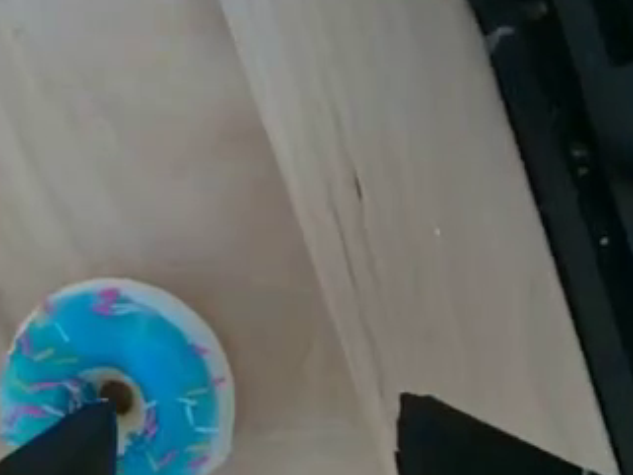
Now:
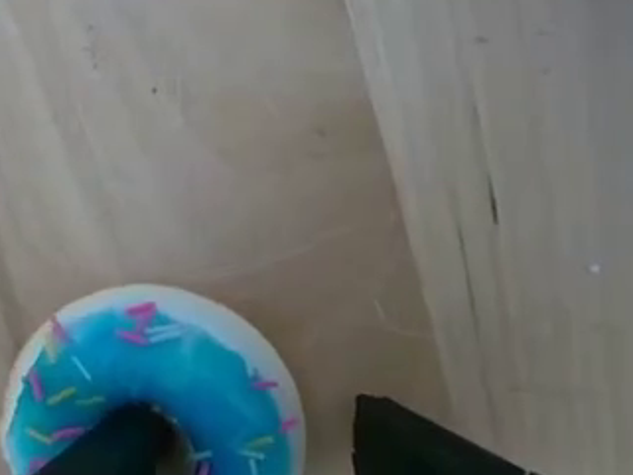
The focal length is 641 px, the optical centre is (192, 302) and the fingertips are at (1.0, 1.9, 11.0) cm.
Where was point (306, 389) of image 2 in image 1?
[230, 349]
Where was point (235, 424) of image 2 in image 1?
[177, 382]
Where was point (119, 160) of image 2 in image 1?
[74, 182]
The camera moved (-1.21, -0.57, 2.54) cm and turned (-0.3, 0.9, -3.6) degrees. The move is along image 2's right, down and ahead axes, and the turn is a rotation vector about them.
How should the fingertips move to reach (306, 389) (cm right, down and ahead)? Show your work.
Match in image 1: (230, 349)
Lens distortion: small
With the camera's turn undone = (230, 349) rotated by (0.3, -0.9, 3.6) degrees = (217, 348)
Parallax in x = 217 - 306 = -89 px
Pixels from centre = 217 - 192 = 25 px
Depth = (focal length · move right - pixels from centre · move ahead) / parallax = (641 · (-1.21) - 25 · 2.54) / (-89) = (-775.61 - 63.5) / (-89) = -839.11 / (-89) = 9.4 cm
Right of the camera = (x - centre x) · depth / focal length = (306 - 192) · 9.4 / 641 = 1.7 cm
Down from the camera = (y - centre y) · depth / focal length = (389 - 302) · 9.4 / 641 = 1.3 cm
Offset = (right, down, depth) - fingertips = (1.7, 1.3, 9.4) - (1.0, 1.9, 11.0) = (0.7, -0.6, -1.6) cm
Between the fingers? maybe
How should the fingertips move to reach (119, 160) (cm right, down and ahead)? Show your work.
Match in image 1: (74, 182)
Lens distortion: small
With the camera's turn undone = (74, 182) rotated by (0.3, -0.9, 3.6) degrees = (71, 171)
Parallax in x = 71 - 119 = -48 px
Pixels from centre = 71 - 192 = -121 px
Depth = (focal length · move right - pixels from centre · move ahead) / parallax = (641 · (-1.21) - (-121) · 2.54) / (-48) = (-775.61 - (-307.34)) / (-48) = -468.27 / (-48) = 9.8 cm
Right of the camera = (x - centre x) · depth / focal length = (119 - 192) · 9.8 / 641 = -1.1 cm
Down from the camera = (y - centre y) · depth / focal length = (160 - 302) · 9.8 / 641 = -2.2 cm
Offset = (right, down, depth) - fingertips = (-1.1, -2.2, 9.8) - (1.0, 1.9, 11.0) = (-2.1, -4.1, -1.2) cm
Between the fingers? no
